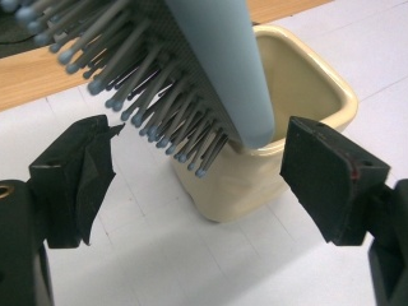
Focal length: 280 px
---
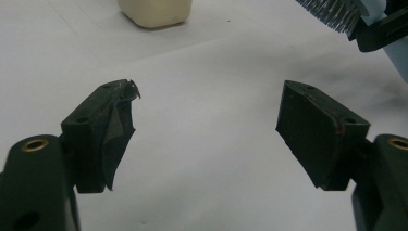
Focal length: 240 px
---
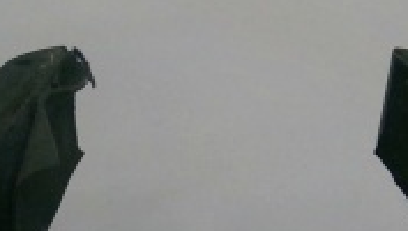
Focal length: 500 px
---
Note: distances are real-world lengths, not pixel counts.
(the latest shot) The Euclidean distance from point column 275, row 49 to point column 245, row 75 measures 27 millimetres.
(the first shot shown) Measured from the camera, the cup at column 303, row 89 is 172 millimetres away.
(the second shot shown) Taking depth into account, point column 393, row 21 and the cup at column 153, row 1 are 228 millimetres apart.
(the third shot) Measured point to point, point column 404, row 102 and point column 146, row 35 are 153 millimetres apart.
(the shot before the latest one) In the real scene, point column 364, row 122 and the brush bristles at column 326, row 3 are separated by 148 millimetres, point to point.
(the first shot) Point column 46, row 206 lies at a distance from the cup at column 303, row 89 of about 153 millimetres.
